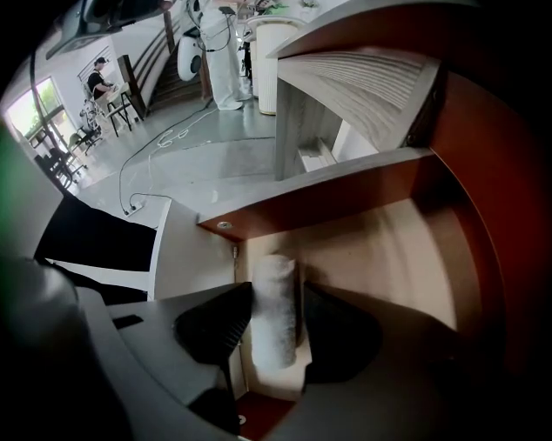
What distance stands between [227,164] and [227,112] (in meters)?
0.680

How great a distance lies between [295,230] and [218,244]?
0.079 m

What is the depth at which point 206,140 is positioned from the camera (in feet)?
2.352

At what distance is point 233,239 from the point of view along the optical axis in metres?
0.144

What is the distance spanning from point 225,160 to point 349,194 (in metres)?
0.905

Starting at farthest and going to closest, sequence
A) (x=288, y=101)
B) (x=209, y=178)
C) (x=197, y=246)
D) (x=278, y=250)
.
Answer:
1. (x=209, y=178)
2. (x=288, y=101)
3. (x=278, y=250)
4. (x=197, y=246)

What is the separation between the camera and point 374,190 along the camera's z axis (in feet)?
0.261

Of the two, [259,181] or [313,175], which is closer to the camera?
[313,175]

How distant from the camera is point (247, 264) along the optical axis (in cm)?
13.8

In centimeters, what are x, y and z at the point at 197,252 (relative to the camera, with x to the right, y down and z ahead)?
(-6.7, 2.7, 10.2)

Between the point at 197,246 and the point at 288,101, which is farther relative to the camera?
the point at 288,101

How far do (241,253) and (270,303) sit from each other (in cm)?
7.0

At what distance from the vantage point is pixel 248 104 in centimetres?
115.0

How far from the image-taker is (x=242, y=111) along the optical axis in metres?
1.011

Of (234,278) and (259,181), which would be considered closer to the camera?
(234,278)

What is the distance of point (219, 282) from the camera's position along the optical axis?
0.117 m

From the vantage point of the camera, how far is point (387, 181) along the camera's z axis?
71 millimetres

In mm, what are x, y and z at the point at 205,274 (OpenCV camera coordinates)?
(-62, 47, 103)

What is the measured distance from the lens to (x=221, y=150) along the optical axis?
73.8 centimetres

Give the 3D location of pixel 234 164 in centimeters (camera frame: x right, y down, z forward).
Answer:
(-28.5, -38.3, 84.7)

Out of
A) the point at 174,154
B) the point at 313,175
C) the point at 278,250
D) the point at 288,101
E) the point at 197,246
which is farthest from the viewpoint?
the point at 174,154

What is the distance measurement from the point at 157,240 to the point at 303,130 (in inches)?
29.82

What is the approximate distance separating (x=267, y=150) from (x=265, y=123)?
11.51 inches
